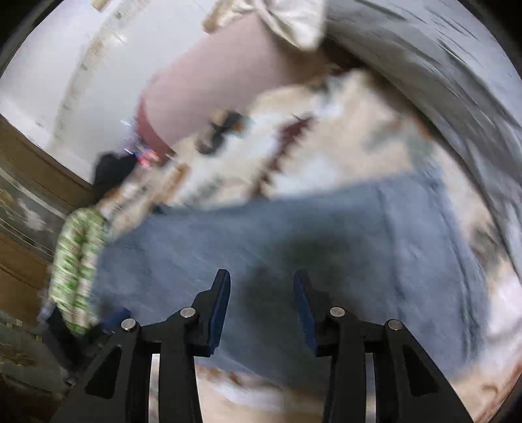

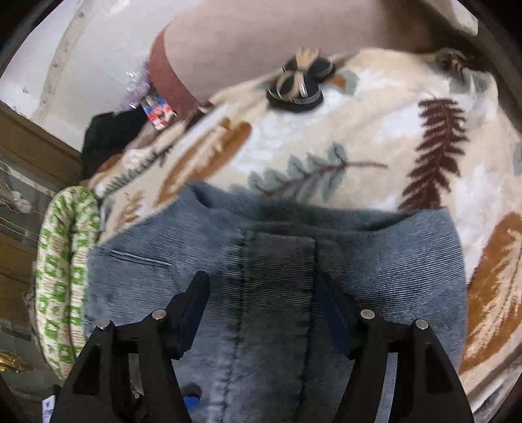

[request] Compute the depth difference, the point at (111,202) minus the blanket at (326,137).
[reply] 19.2 centimeters more distance.
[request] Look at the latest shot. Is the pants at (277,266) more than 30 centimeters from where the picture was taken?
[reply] No
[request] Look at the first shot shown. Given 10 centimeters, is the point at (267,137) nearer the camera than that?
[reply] No
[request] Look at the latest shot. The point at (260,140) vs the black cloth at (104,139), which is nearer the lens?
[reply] Looks like the point at (260,140).
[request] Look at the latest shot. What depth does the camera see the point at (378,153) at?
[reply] Somewhere near 14.3 centimeters.
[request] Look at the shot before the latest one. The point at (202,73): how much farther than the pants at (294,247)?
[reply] The point at (202,73) sits 16.4 centimeters further back.
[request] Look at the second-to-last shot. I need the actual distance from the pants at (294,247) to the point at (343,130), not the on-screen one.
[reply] Roughly 15.9 centimeters in a straight line.
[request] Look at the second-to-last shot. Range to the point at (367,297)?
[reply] That's 12.6 centimeters.
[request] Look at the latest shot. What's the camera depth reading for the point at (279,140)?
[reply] That's 19.8 centimeters.
